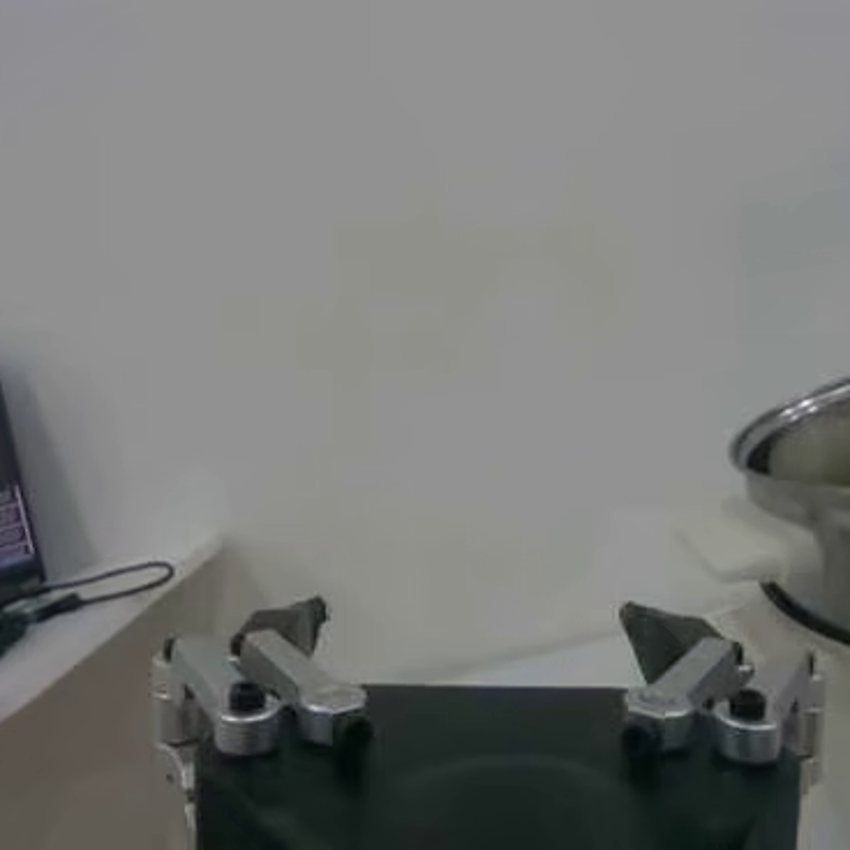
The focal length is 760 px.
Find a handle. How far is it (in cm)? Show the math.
Pixel: (744, 543)
Edge pixels: (682, 543), (814, 536)
Size in pixels = sqrt((814 - 682)^2 + (543 - 536)^2) = 132 px
Actual size ≈ 6.2 cm
Distance from the camera = focal length * actual size / size in pixels = 760 * 6.2 / 132 = 35.7 cm
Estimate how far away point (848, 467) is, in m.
0.468
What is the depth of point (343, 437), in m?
0.767
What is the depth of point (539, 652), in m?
0.754
